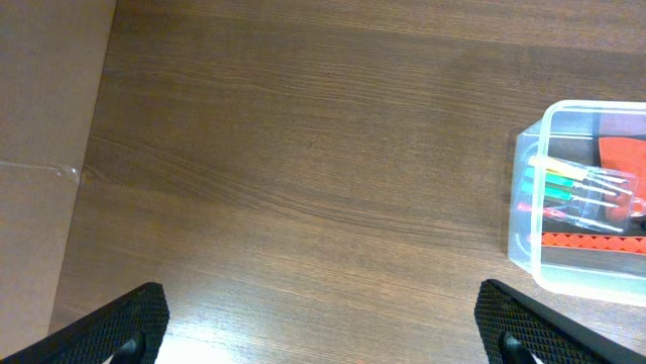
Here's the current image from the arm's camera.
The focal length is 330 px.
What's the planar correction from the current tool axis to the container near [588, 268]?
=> Right by 0.316 metres, down by 0.190 metres.
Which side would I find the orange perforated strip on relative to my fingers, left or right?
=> Right.
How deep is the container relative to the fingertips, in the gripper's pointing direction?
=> Approx. 0.233 metres.
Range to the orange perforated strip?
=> Approx. 0.373 metres.
